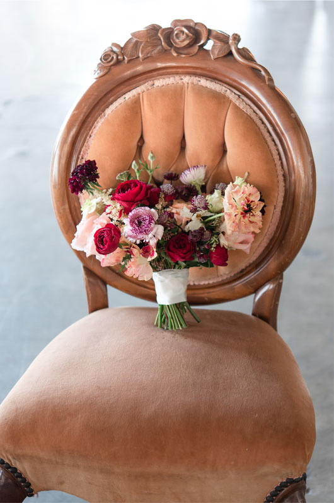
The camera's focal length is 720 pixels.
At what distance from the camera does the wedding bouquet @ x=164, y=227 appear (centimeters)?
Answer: 114.4 centimeters
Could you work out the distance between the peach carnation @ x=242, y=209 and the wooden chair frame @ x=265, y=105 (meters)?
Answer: 0.192 meters
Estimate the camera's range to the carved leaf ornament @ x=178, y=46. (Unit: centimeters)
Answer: 121.3 centimeters
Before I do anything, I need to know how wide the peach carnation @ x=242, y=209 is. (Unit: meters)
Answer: 0.077 meters
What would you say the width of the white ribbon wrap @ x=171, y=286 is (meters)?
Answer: 0.060 meters
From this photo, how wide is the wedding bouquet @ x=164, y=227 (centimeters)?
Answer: 28.4 centimeters
